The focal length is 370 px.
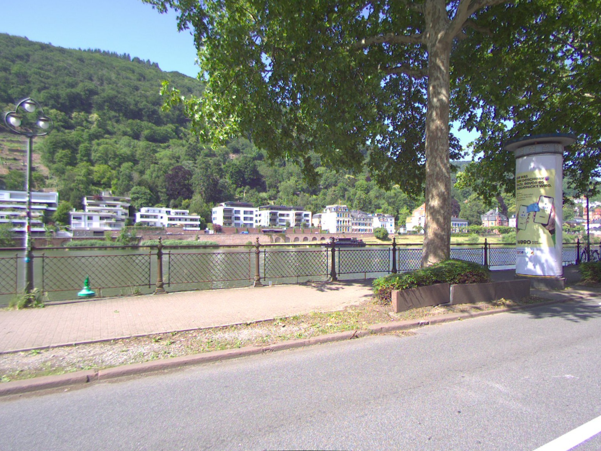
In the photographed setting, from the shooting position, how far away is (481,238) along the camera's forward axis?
1510 centimetres

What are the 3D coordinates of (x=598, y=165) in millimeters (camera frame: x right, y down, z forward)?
(18850, -3631, 22962)

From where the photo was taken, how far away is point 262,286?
9.61 m

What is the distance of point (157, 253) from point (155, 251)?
0.06 metres

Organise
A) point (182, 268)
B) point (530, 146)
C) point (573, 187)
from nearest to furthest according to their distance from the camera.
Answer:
1. point (182, 268)
2. point (530, 146)
3. point (573, 187)

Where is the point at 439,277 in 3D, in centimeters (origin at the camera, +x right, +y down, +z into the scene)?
(298, 106, 783)

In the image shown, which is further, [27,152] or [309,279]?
[309,279]

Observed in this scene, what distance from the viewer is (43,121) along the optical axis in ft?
24.7

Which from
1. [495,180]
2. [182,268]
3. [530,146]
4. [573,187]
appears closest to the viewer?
[182,268]

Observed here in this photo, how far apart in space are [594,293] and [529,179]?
3.43 meters

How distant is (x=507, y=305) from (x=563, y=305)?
1320 millimetres

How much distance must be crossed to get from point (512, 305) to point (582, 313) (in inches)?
50.0

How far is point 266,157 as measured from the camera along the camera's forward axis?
974 cm

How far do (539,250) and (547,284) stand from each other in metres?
0.94

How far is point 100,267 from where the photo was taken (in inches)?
328

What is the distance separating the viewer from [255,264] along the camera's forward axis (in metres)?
10.00

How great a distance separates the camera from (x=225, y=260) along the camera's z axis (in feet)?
32.0

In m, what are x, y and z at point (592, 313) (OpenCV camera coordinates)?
(5.75, 1.66, 7.14)

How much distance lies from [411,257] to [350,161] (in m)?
4.48

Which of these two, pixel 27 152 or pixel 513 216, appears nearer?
pixel 27 152

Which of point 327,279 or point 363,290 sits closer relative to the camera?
point 363,290

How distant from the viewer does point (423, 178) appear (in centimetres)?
906

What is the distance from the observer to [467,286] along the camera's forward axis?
8100 mm
